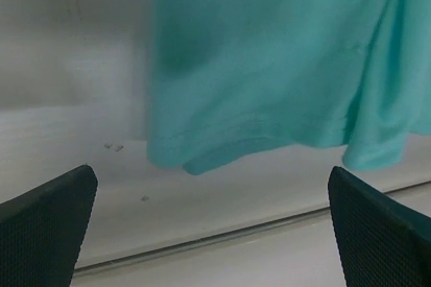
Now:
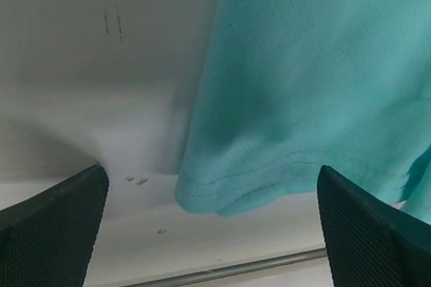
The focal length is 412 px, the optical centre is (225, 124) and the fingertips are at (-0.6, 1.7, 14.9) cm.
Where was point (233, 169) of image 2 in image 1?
[191, 125]
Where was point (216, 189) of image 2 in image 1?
[179, 143]
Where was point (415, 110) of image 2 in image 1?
[341, 60]
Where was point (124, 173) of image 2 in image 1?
[102, 141]
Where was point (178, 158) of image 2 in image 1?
[145, 122]
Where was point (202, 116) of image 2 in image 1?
[157, 80]
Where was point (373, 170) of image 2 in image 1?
[316, 118]
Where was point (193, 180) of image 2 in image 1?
[157, 134]
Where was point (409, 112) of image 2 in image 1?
[336, 62]
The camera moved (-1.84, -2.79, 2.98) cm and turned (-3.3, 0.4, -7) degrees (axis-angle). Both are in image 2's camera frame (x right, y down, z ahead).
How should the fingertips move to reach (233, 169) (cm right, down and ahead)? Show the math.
Same point in image 1: (191, 125)
Lens distortion: small
With the camera's turn undone = (191, 125) rotated by (3.3, -0.4, 7) degrees = (190, 97)
Disparity in y = 97 − 169 = -72 px
Pixels from centre = 97 − 124 = -27 px
Depth = (focal length × move down − pixels from centre × move ahead) / disparity = (412 × (-2.79) − (-27) × 2.98) / (-72) = (-1149.48 − (-80.46)) / (-72) = -1069.02 / (-72) = 14.8 cm
Right of the camera = (x − centre x) × depth / focal length = (233 − 225) × 14.8 / 412 = 0.3 cm
Down from the camera = (y − centre y) × depth / focal length = (169 − 124) × 14.8 / 412 = 1.6 cm
From the fingertips = (right, down, depth) − fingertips = (0.3, 1.6, 14.8) − (-0.6, 1.7, 14.9) = (0.9, -0.1, -0.1) cm
Between the fingers? yes
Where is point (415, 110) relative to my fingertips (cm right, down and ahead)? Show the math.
Same point in image 1: (341, 60)
Lens distortion: small
With the camera's turn undone = (341, 60) rotated by (3.3, -0.4, 7) degrees = (347, 50)
Disparity in x = 347 − 415 = -68 px
Pixels from centre = 347 − 225 = 122 px
Depth = (focal length × move right − pixels from centre × move ahead) / disparity = (412 × (-1.84) − 122 × 2.98) / (-68) = (-758.08 − 363.56) / (-68) = -1121.64 / (-68) = 16.5 cm
Right of the camera = (x − centre x) × depth / focal length = (415 − 225) × 16.5 / 412 = 7.6 cm
Down from the camera = (y − centre y) × depth / focal length = (110 − 124) × 16.5 / 412 = -0.6 cm
From the fingertips = (right, down, depth) − fingertips = (7.6, -0.6, 16.5) − (-0.6, 1.7, 14.9) = (8.2, -2.3, 1.6) cm
Between the fingers? no
